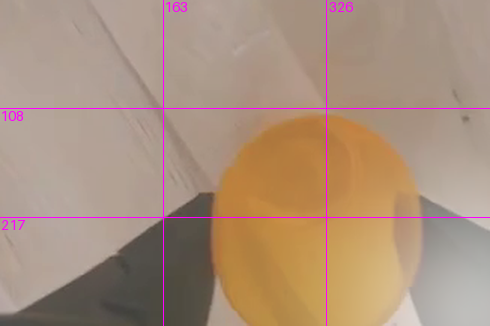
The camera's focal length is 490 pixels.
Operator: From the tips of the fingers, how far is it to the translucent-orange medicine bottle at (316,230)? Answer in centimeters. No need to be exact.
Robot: 2
